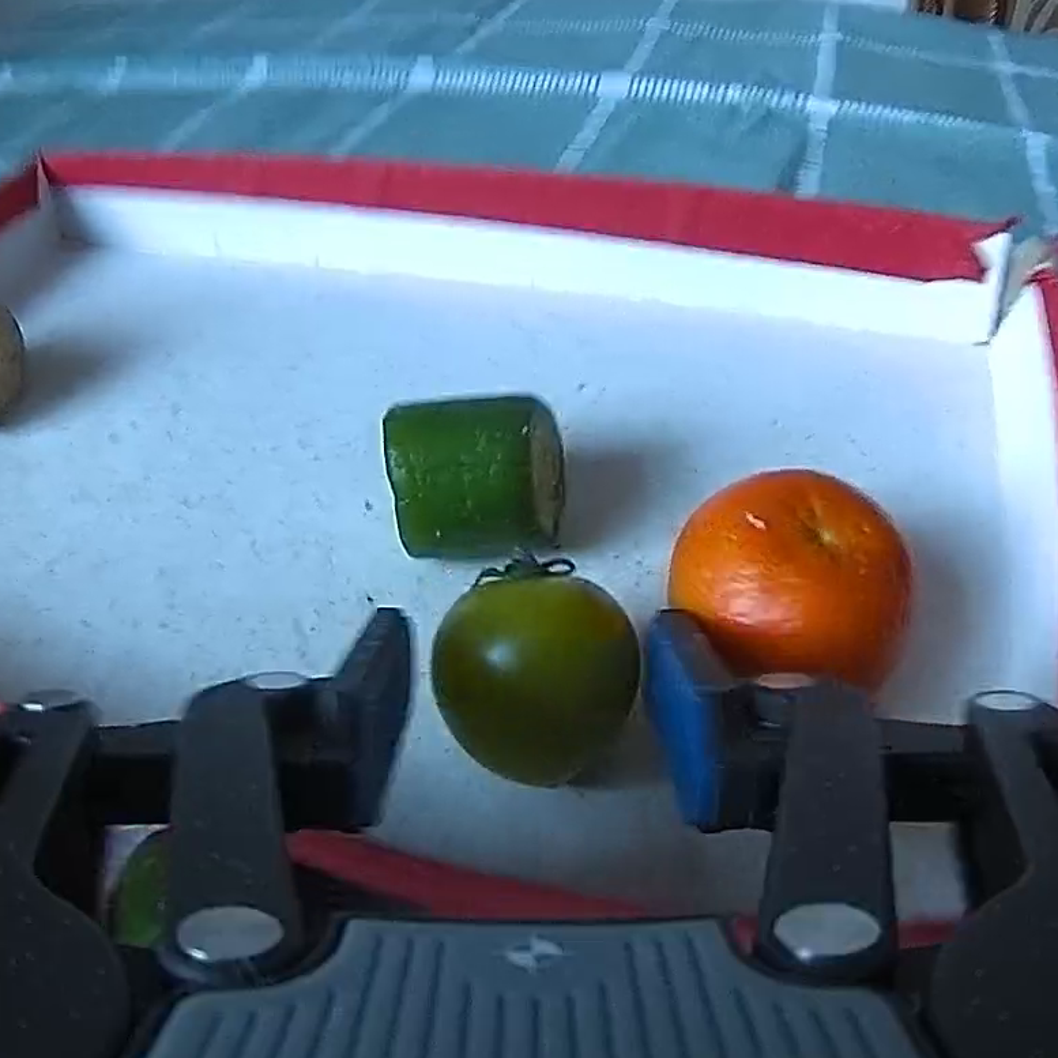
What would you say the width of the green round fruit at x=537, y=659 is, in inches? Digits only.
1
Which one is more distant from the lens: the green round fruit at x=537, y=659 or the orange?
orange
